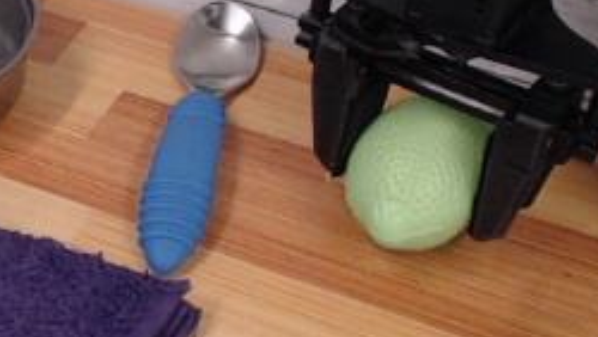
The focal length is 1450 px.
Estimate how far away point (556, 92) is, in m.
0.42
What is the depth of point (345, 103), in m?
0.46
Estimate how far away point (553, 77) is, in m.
0.41
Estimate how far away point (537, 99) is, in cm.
42.5
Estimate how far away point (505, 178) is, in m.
0.43
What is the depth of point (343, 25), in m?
0.45
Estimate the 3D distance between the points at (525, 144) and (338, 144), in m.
0.07
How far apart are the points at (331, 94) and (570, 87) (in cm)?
7.3
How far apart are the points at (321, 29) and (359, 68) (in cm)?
1.7
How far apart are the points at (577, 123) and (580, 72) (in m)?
0.02
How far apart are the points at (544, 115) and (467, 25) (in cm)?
3.4
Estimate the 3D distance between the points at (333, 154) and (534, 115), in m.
0.07
